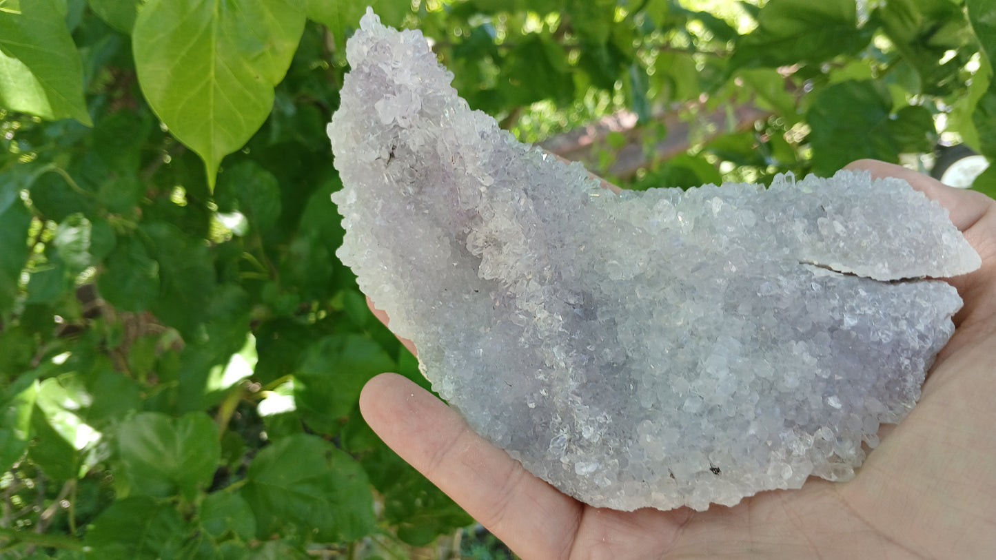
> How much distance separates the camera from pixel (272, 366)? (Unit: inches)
16.3 in
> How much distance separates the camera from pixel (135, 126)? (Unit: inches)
15.9 in
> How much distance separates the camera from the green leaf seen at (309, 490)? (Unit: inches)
14.3 in
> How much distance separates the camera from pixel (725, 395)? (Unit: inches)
12.2 in
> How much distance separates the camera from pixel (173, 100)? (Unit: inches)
9.8 in
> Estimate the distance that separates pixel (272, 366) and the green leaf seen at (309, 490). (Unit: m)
0.082 m
